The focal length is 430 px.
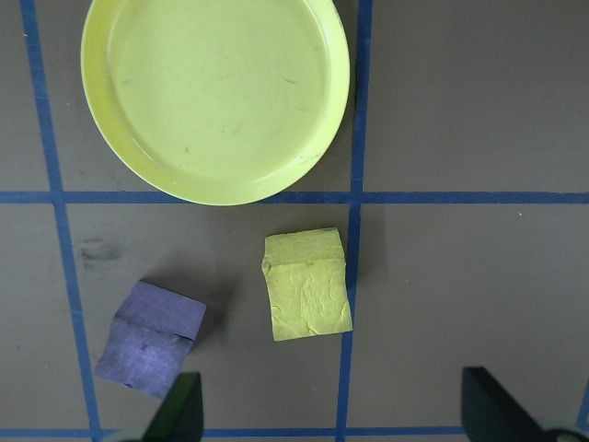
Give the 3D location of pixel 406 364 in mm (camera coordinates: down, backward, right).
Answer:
(134, -396, 101)

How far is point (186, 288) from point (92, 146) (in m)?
0.137

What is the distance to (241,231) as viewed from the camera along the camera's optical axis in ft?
1.155

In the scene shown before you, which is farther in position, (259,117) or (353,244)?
(353,244)

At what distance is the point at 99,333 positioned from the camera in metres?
0.380

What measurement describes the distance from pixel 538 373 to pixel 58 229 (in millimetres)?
451

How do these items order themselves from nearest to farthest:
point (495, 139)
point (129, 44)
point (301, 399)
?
point (129, 44) < point (495, 139) < point (301, 399)

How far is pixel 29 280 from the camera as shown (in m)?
0.362

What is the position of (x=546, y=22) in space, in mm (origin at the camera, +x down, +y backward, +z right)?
(-144, -307, 180)

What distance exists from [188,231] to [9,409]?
25.9 cm

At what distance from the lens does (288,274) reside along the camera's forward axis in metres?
0.299

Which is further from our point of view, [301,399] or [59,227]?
[301,399]

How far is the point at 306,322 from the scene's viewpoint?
312 millimetres

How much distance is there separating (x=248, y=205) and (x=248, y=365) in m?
0.153

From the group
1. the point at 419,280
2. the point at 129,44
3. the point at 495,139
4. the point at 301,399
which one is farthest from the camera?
the point at 301,399

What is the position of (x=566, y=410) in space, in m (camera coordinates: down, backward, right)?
(0.188, -0.418, 0.265)

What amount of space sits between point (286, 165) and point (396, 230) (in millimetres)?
107

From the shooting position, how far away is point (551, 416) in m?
0.420

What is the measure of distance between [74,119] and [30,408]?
0.929ft

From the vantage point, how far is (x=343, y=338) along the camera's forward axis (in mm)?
386

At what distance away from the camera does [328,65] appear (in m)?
0.308

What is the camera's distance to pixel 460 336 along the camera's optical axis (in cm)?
38.8

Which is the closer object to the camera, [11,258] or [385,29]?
[385,29]
